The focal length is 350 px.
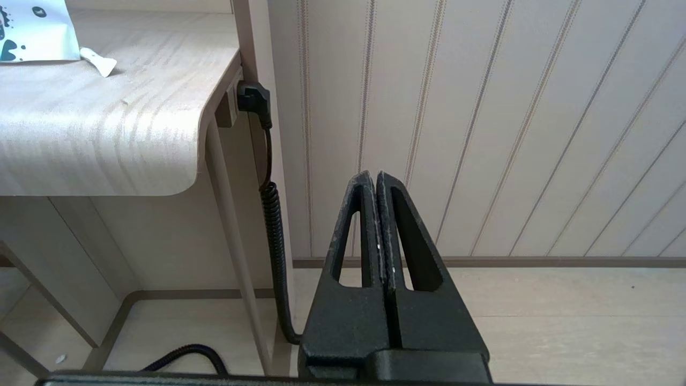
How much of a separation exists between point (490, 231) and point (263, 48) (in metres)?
0.865

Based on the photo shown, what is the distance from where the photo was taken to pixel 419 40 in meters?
0.669

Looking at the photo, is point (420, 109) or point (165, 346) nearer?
point (420, 109)

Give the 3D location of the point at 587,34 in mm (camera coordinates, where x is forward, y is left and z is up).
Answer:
(648, -463, 306)

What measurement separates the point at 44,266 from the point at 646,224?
1.664m

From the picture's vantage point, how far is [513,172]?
0.898 meters

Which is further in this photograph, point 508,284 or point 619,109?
point 508,284

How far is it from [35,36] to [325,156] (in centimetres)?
58.6

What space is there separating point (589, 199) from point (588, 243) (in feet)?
0.704

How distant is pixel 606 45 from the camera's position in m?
0.661

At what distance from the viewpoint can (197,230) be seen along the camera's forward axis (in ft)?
3.217

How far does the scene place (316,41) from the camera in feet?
2.228

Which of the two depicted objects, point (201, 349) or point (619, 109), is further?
point (201, 349)

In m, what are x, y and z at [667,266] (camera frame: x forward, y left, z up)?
(1.119, -1.062, -0.237)

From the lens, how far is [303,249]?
1.120 m

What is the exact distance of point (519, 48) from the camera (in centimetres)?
67.4

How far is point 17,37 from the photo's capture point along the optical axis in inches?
14.33
